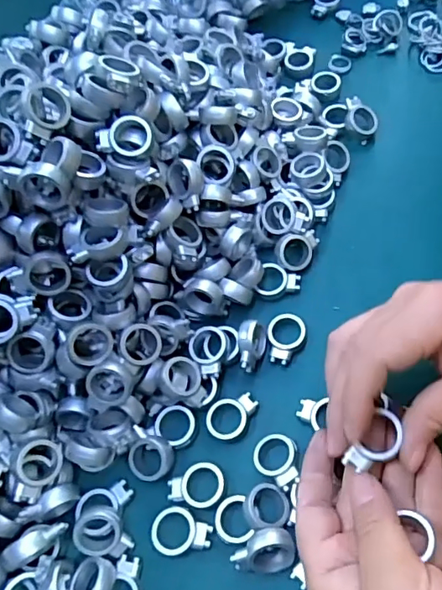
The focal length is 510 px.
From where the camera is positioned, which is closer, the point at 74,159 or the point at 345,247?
the point at 74,159

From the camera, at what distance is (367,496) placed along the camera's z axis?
22.6 cm

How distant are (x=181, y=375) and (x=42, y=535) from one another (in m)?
0.115

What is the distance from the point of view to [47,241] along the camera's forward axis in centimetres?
32.7

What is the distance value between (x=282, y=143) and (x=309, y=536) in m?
0.269

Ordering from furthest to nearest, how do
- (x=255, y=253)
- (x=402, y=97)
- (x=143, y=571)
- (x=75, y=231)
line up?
(x=402, y=97) → (x=255, y=253) → (x=75, y=231) → (x=143, y=571)

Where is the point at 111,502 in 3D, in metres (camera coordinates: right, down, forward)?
(-0.062, 0.123, 0.310)

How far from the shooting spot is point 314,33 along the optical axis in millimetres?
464

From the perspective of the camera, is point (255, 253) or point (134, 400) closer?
point (134, 400)

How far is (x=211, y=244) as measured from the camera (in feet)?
1.233

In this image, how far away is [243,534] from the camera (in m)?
0.287

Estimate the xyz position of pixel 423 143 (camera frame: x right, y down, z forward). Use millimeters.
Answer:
(165, -122, 391)

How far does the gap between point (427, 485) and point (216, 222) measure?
21.2cm

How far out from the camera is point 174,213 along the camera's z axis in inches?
13.40

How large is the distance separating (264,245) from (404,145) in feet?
0.478

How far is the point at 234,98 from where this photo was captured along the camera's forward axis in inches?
14.21

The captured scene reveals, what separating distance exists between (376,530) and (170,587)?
5.47 inches

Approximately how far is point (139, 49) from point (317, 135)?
139 mm

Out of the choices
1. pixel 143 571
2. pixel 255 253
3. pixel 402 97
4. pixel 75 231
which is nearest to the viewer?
pixel 143 571

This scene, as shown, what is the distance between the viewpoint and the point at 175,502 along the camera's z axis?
304mm

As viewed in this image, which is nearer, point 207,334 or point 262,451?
point 262,451

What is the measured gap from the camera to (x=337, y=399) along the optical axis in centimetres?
24.1

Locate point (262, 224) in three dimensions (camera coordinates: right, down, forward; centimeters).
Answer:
(3.2, -5.0, 36.3)
